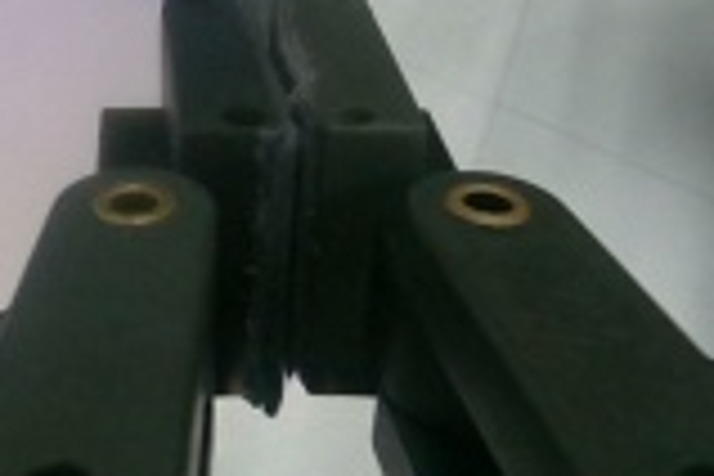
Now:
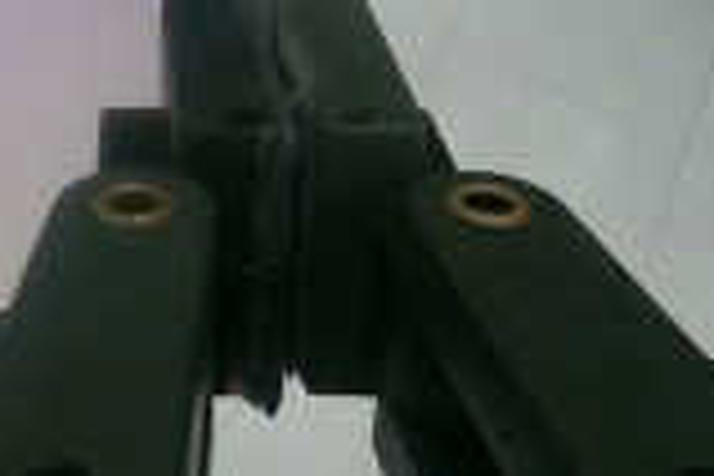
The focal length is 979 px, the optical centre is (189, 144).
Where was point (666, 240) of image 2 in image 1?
hidden
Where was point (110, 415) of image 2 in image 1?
on the gripper
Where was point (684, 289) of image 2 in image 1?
hidden
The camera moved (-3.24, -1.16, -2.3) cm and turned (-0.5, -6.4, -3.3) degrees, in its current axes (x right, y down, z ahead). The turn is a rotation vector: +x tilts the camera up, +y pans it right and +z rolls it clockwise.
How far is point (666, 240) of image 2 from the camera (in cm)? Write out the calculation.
Match in image 1: hidden, so can't triangulate
Estimated depth: about 32.2 cm
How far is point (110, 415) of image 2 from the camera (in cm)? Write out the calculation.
Match in image 1: it moves with the camera, so can't triangulate
Estimated depth: about 5.9 cm
